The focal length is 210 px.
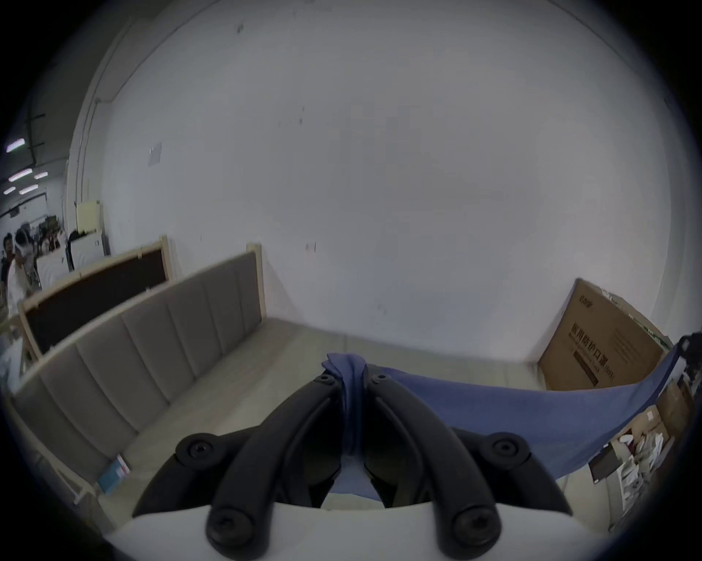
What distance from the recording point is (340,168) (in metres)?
0.698

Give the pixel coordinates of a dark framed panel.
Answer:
(95, 299)

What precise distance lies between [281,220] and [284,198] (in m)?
0.095

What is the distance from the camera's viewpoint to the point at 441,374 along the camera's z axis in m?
0.729

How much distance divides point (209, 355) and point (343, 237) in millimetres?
692

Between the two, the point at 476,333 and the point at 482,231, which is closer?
the point at 482,231

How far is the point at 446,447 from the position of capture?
0.045 m

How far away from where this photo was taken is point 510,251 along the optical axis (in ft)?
2.130

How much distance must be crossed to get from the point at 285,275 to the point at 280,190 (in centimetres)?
37.7

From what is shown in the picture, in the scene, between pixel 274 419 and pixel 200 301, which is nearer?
pixel 274 419

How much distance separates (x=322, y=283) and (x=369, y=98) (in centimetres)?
78.2

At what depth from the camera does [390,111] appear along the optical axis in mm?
577

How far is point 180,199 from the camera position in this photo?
2.982 feet

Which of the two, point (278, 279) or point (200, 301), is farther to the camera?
point (278, 279)

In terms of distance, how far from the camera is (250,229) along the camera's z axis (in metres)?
0.874

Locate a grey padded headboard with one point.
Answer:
[159, 340]

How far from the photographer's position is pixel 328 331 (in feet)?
3.111

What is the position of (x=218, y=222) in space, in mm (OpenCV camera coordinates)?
(-677, -304, 899)

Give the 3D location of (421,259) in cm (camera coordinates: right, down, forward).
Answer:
(26.3, -8.2, 75.4)
